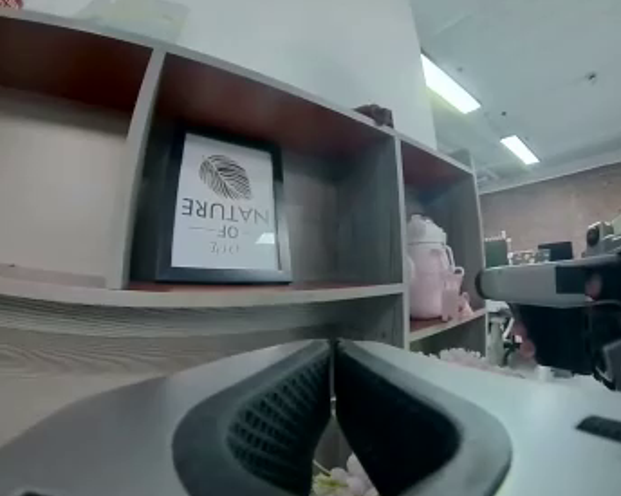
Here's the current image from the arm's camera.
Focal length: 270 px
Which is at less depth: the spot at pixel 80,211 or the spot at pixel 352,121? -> spot at pixel 80,211
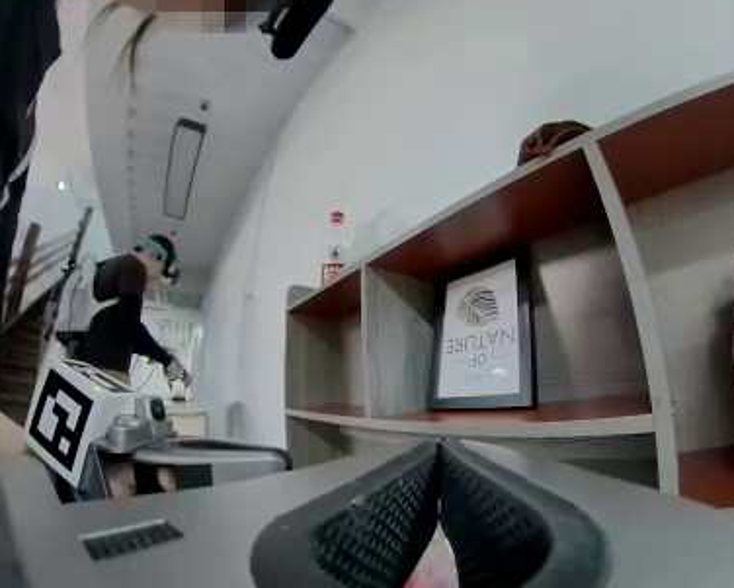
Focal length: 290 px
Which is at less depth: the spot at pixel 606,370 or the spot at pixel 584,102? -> spot at pixel 606,370
